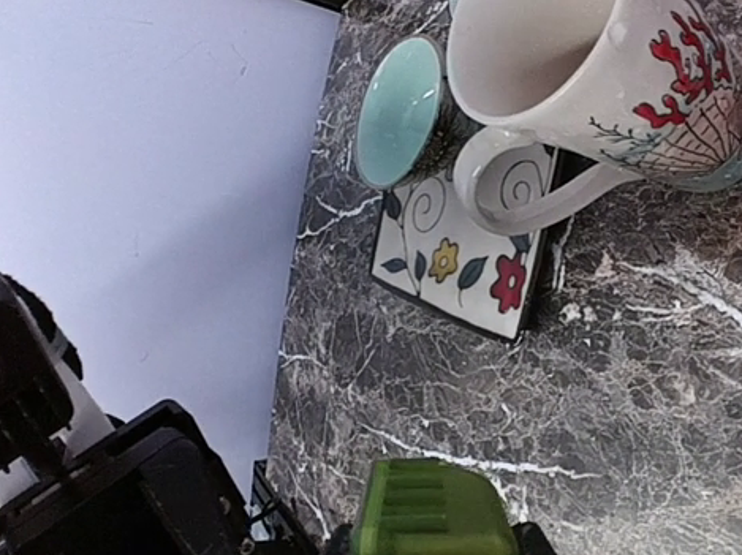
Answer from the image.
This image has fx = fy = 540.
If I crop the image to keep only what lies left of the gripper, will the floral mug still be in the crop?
No
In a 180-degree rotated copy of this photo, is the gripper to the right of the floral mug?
Yes
